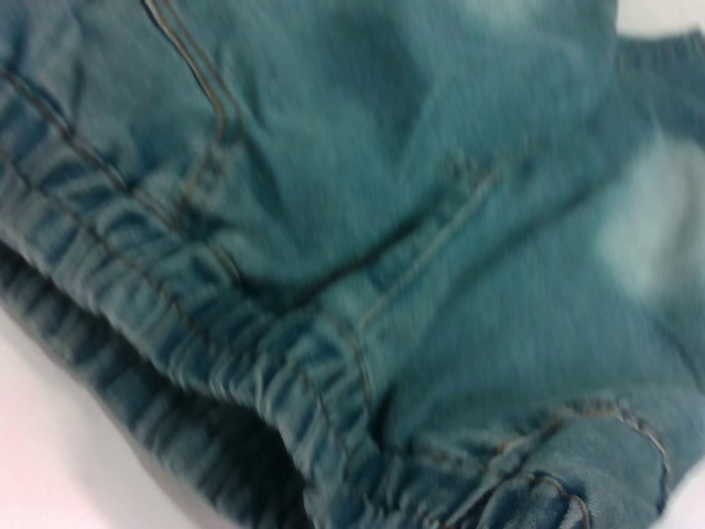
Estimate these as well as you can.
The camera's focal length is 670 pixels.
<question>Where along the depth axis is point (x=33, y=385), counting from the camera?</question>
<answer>The picture puts point (x=33, y=385) at a depth of 20.0 centimeters.</answer>
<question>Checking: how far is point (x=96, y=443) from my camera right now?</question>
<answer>The camera's distance to point (x=96, y=443) comes out to 20.2 centimeters.</answer>
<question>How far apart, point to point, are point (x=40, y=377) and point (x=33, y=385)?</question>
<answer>Going straight from point (x=40, y=377) to point (x=33, y=385) covers 0.3 centimeters.</answer>
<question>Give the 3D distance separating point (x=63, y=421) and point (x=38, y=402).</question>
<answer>The Euclidean distance from point (x=63, y=421) to point (x=38, y=402) measures 0.9 centimeters.</answer>
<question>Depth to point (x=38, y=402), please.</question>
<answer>In camera coordinates, point (x=38, y=402) has a depth of 19.9 centimeters.</answer>
